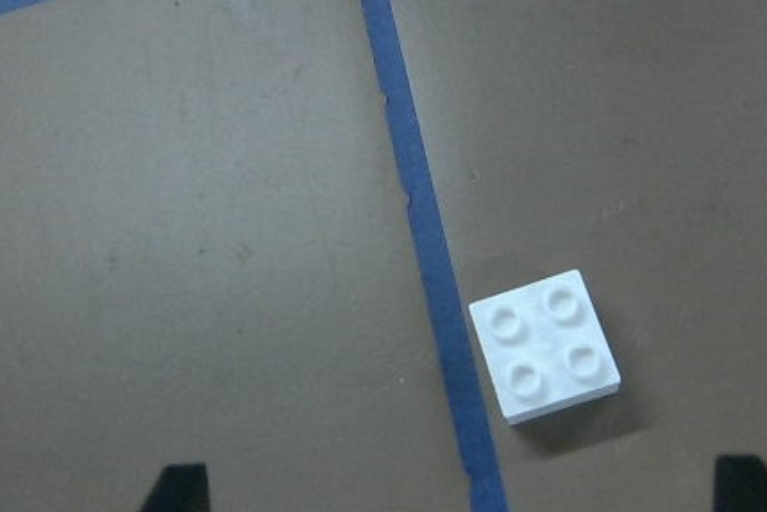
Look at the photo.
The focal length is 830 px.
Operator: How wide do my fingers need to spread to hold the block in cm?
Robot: Width-wise, the block comes in at 3.1 centimetres.
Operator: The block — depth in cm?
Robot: The depth of the block is 22.1 centimetres.
